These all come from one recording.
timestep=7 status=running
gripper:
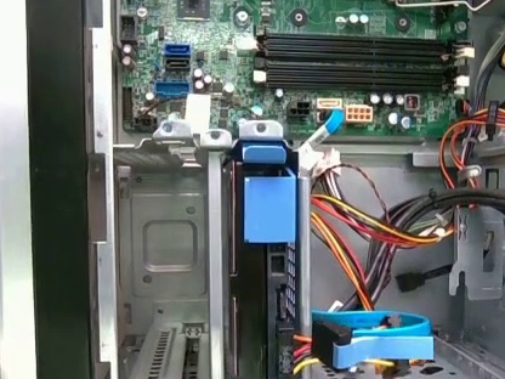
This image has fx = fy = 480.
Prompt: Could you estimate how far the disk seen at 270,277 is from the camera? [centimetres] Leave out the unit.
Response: 19.4

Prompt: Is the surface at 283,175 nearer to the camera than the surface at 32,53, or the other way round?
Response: surface at 32,53

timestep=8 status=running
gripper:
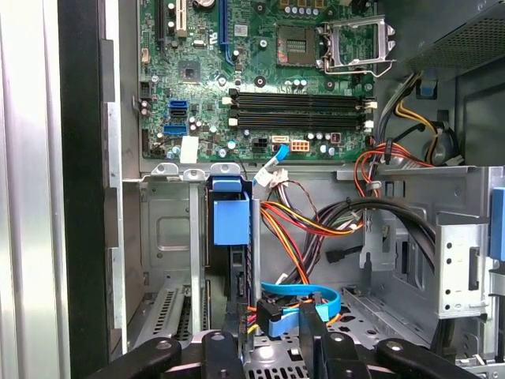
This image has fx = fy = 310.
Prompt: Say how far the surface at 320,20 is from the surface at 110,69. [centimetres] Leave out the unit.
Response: 24.6

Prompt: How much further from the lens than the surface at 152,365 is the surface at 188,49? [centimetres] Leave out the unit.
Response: 21.4

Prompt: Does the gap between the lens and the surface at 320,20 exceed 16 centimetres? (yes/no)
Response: Yes.

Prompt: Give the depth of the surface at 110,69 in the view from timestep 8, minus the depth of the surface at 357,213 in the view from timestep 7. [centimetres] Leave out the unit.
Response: -11.5

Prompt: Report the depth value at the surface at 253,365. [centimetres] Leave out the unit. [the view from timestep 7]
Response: 19.4

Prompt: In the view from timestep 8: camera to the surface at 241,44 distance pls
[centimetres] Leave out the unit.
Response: 31.4

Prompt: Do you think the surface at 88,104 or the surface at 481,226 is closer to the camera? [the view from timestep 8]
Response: surface at 88,104

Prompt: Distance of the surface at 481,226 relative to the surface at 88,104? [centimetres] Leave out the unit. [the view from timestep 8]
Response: 24.1

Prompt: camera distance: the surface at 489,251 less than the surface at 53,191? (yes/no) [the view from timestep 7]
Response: No.

